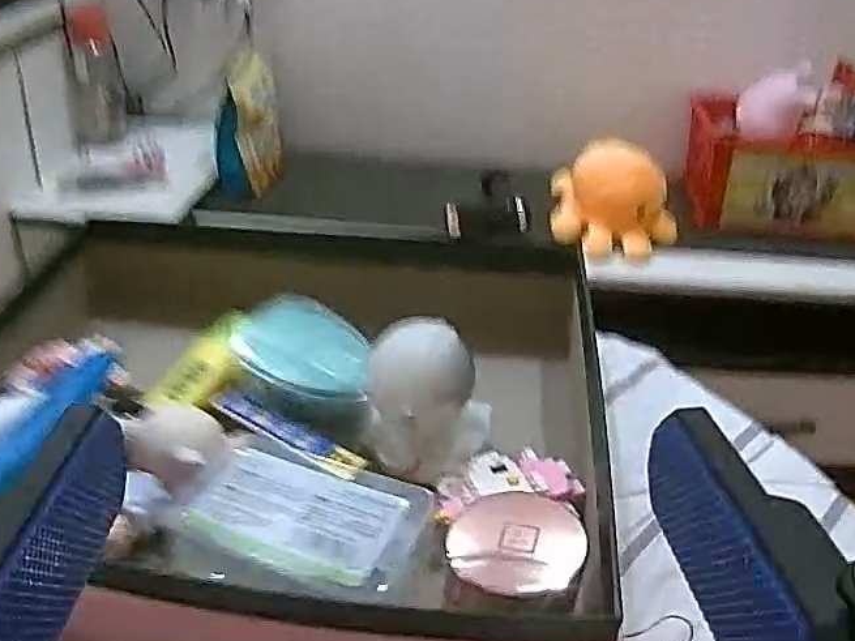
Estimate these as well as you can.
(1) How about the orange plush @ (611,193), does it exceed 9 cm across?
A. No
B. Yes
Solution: B. Yes
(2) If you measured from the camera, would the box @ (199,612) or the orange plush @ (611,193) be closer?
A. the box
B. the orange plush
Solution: A. the box
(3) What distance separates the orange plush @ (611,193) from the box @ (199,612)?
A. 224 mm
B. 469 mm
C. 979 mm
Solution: C. 979 mm
